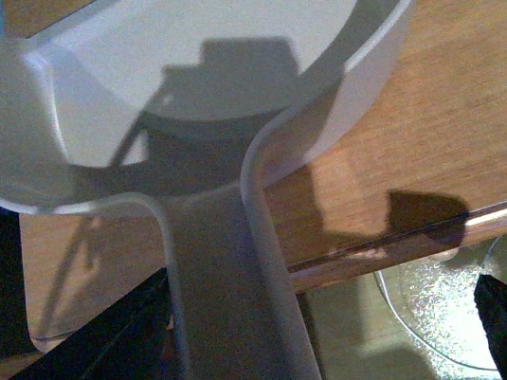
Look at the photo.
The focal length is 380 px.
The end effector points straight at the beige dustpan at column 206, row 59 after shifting 5.3 centimetres left and 3.7 centimetres up.
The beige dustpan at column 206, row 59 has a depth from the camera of 19.9 centimetres.
